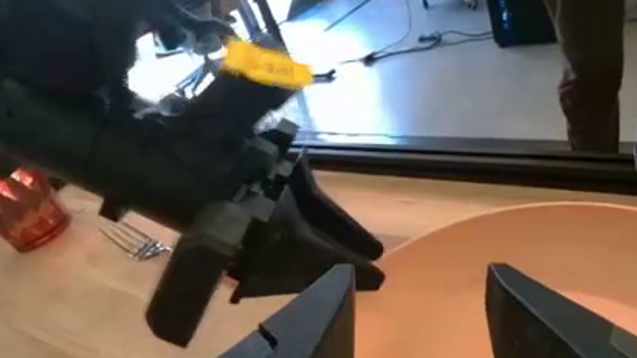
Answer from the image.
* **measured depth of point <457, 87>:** 8.7 ft
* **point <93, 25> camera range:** 0.7 ft
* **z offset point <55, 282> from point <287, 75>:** 0.9 ft
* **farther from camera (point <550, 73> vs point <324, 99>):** Point <324, 99>
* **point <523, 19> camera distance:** 9.1 ft
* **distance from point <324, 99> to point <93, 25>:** 10.0 ft
